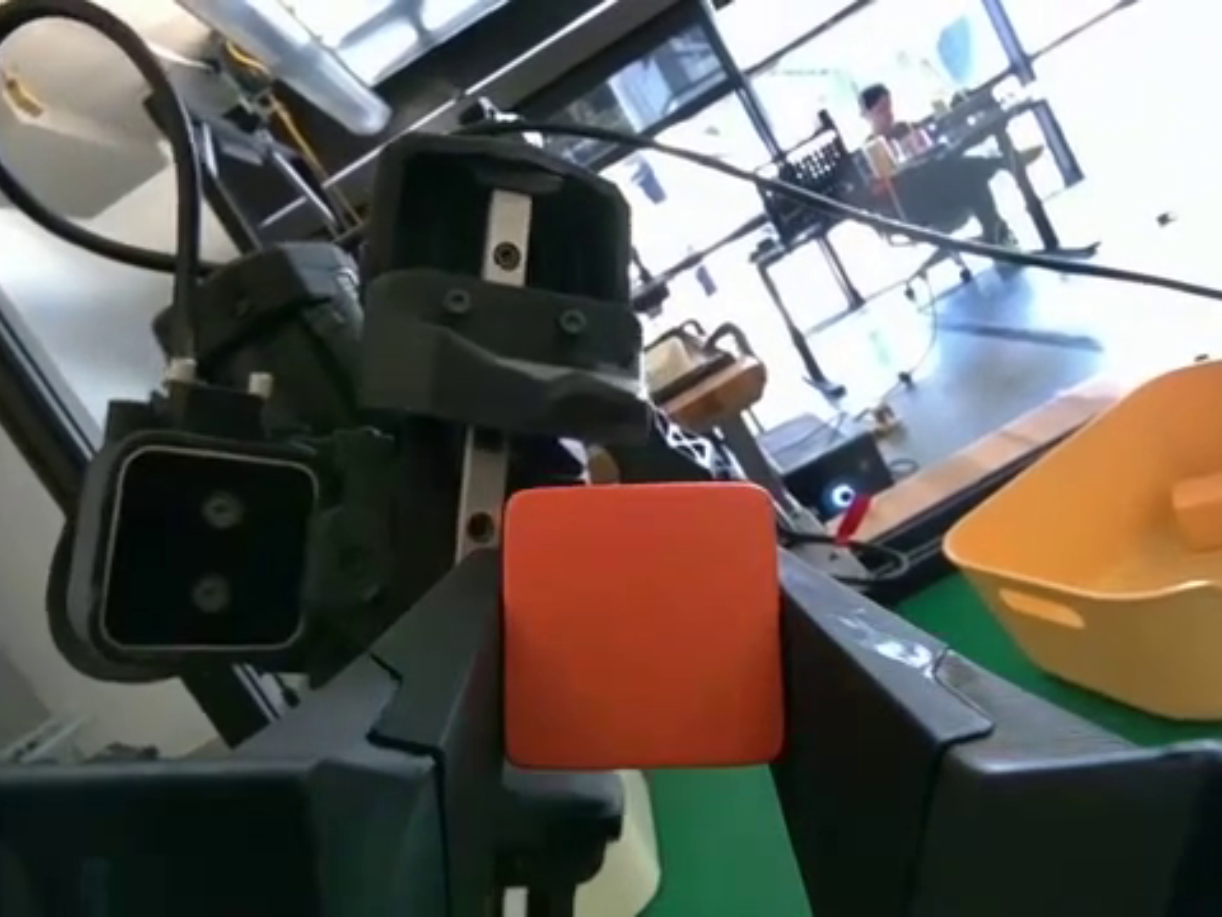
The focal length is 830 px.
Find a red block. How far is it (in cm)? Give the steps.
Location: (640, 625)
Opposite edges: (639, 484), (646, 766)
Apparent size = √((646 - 639)² + (766 - 484)²) = 282 px
Physical size ≈ 3.1 cm
Depth = focal length · physical size / apparent size = 830 · 3.1 / 282 = 9.1 cm
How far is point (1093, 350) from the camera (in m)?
2.709
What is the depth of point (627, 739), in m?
0.089
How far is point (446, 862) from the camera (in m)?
0.069
